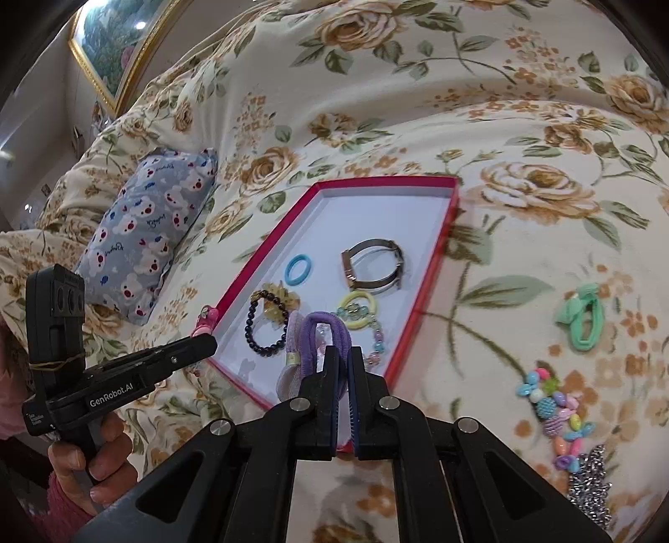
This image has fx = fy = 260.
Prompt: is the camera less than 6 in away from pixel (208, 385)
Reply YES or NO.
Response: NO

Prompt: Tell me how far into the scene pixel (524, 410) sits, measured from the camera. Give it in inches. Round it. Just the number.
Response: 5

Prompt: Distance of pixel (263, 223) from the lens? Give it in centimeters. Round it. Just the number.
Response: 45

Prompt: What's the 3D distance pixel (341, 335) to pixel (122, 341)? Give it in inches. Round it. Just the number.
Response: 27

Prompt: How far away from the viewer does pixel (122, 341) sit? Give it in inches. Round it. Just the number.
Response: 19

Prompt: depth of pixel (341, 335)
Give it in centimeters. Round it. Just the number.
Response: 13

